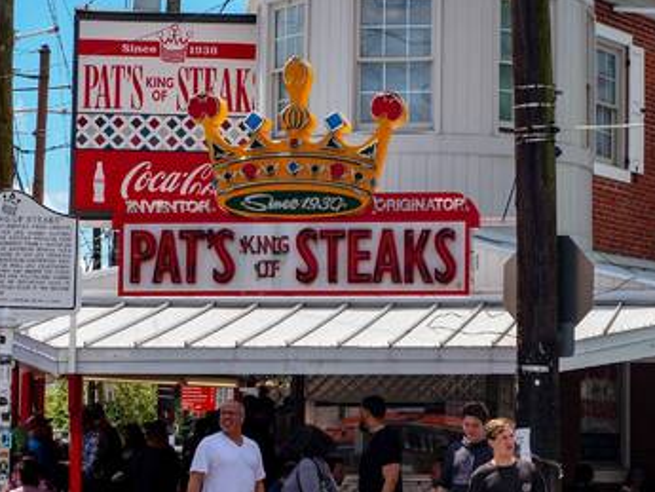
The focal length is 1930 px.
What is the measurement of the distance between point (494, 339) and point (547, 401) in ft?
6.22

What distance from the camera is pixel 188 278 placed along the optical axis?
56.2 ft

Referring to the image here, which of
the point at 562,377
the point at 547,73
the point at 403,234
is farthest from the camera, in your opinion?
the point at 562,377

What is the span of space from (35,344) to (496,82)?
21.2 ft

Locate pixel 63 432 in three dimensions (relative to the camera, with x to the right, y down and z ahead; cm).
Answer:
(-624, 442, 4630)

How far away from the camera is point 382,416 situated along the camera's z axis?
1502 centimetres

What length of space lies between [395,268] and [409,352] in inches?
67.4

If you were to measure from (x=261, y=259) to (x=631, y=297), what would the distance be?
339 centimetres

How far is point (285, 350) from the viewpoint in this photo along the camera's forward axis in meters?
15.4

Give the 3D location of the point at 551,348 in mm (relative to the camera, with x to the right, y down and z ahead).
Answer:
(1603, 733, 13768)

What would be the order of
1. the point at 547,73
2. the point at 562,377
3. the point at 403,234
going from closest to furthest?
the point at 547,73, the point at 403,234, the point at 562,377

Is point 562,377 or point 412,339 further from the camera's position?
point 562,377

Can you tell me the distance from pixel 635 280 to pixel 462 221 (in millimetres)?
2144

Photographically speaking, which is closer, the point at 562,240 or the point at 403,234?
the point at 562,240

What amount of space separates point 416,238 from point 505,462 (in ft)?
14.3

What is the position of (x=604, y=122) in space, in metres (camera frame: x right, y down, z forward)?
(3.12, -1.40, 21.71)

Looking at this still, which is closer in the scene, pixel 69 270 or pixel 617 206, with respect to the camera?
pixel 69 270

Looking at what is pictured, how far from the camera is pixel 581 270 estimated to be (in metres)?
13.9

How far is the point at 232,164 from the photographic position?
57.7ft

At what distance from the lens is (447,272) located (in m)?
16.8

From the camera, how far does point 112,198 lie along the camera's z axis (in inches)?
808

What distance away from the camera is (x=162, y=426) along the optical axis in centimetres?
1825

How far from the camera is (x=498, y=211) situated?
19.9 m
